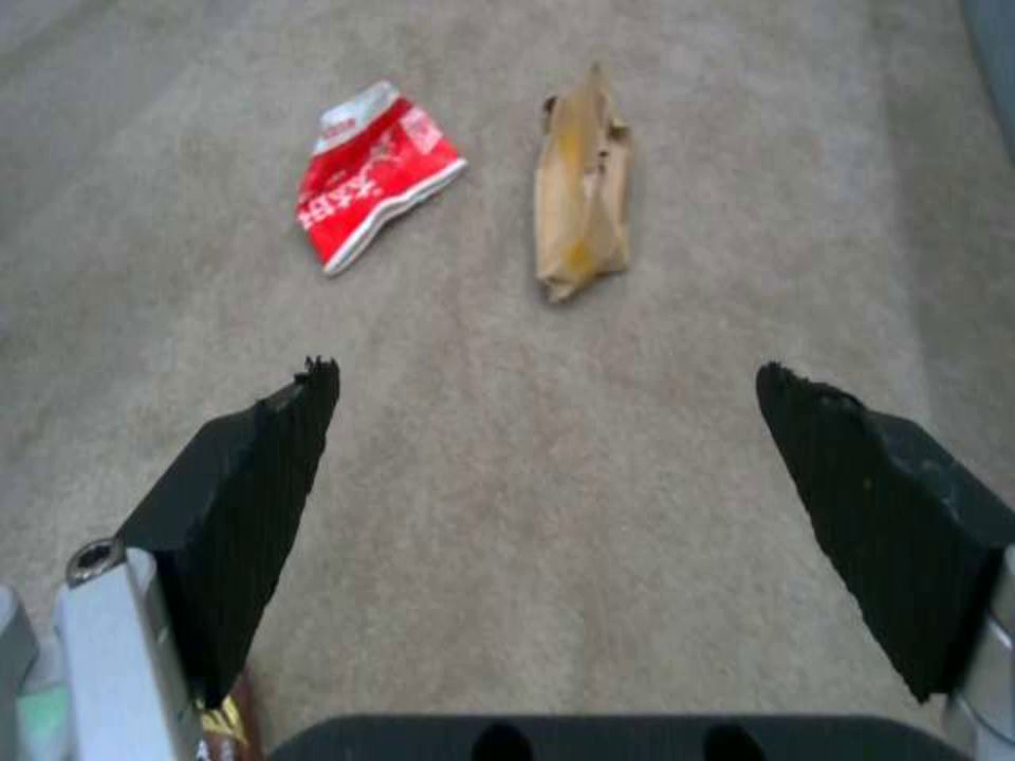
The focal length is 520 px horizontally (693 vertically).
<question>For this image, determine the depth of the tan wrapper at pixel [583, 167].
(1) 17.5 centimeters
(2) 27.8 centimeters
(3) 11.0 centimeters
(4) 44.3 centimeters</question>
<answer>(4) 44.3 centimeters</answer>
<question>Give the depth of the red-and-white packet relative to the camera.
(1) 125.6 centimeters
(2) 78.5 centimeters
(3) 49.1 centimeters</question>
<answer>(3) 49.1 centimeters</answer>
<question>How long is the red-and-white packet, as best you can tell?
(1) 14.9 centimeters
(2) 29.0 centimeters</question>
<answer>(1) 14.9 centimeters</answer>
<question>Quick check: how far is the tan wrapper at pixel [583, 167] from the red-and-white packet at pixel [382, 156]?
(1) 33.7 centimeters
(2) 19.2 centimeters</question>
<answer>(2) 19.2 centimeters</answer>
